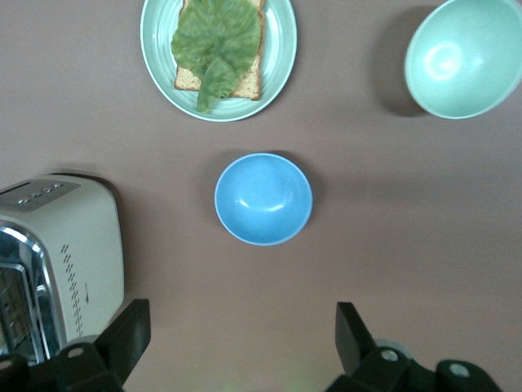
**The blue bowl at pixel (263, 192) sits on which side of the fingers, left or right?**
The answer is right.

**Given the gripper's current pointing direction, how far ahead of the fingertips is the blue bowl at pixel (263, 192) (mm)?**
Around 318 mm forward.

